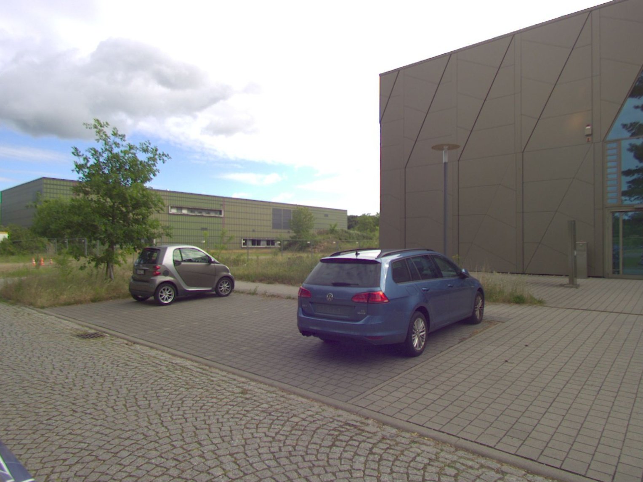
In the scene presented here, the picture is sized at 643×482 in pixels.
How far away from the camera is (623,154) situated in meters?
15.0

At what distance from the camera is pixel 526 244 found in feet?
55.7

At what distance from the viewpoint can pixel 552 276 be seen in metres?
16.4

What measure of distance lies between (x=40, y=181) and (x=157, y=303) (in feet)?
193

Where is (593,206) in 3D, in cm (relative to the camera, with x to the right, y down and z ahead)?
(1006, -126, 1546)

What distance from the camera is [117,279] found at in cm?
1504

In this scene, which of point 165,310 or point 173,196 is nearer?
point 165,310

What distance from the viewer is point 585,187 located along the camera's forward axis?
15629mm

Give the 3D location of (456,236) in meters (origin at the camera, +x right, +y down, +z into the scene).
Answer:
(6.08, -0.19, 18.87)

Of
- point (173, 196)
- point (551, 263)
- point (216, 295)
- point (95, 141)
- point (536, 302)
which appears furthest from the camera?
point (173, 196)

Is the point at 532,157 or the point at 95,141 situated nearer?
the point at 95,141

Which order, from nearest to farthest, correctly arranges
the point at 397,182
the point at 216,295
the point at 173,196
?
1. the point at 216,295
2. the point at 397,182
3. the point at 173,196

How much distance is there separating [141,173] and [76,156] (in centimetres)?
197

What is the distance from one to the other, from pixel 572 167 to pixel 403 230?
25.0 ft

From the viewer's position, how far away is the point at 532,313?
351 inches

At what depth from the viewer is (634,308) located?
9228 millimetres

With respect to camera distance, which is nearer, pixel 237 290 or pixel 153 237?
pixel 237 290

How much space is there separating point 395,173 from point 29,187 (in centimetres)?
6137

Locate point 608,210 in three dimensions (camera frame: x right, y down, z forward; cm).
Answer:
(1045, -108, 1519)

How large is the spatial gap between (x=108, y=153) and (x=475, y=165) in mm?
14551

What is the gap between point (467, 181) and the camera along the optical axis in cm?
1865

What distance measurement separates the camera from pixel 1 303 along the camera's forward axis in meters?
12.3

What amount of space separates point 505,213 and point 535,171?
1984 mm
